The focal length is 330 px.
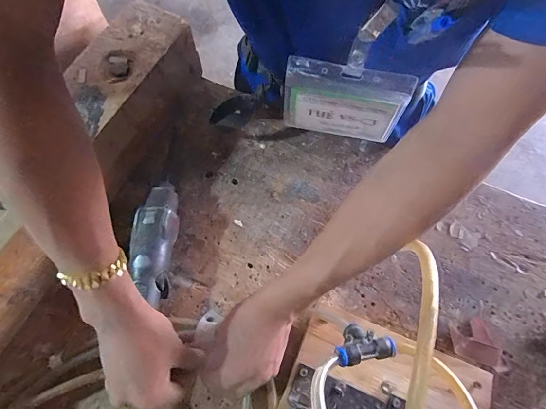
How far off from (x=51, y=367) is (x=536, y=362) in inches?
22.14

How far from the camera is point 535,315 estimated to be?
16.60 inches

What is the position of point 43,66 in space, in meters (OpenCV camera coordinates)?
(-0.157, -0.094, 0.227)

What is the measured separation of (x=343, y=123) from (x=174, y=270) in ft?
0.915

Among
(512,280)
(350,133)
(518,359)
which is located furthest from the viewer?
(512,280)

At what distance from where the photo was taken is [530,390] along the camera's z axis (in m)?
0.387

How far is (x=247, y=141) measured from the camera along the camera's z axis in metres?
0.519

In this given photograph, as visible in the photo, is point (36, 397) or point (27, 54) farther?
point (36, 397)

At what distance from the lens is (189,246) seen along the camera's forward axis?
44.6 cm

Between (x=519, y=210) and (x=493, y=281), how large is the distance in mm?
124

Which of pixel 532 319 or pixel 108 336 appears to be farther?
pixel 532 319

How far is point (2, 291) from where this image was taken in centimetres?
35.6

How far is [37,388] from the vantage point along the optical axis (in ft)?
1.171

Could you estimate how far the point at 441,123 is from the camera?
0.830 ft

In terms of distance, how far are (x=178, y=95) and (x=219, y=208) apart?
19.7cm

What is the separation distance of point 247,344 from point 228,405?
3.83 inches

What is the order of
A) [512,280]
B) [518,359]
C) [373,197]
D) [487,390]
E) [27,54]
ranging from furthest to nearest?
[512,280] → [518,359] → [487,390] → [373,197] → [27,54]

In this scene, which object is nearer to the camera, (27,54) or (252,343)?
(27,54)

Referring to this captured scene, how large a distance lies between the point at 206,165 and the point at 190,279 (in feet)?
0.557

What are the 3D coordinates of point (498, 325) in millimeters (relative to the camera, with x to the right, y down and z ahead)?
(280, 150, 413)

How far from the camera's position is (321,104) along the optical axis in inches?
11.51

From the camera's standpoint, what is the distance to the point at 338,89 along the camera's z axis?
27.0cm

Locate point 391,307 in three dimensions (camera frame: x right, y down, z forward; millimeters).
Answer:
(149, 131, 420)
